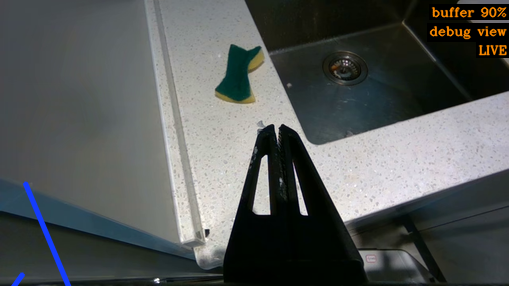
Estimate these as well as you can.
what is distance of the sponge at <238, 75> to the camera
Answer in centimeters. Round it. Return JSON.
{"estimate_cm": 35}

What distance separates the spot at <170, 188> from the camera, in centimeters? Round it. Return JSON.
{"estimate_cm": 27}

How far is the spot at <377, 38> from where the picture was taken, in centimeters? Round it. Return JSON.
{"estimate_cm": 72}

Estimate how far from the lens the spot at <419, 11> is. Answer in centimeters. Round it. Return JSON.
{"estimate_cm": 68}

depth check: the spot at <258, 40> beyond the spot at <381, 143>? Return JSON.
{"estimate": true}

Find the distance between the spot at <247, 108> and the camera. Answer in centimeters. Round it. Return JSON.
{"estimate_cm": 33}

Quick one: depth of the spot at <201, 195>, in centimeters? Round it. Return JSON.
{"estimate_cm": 28}

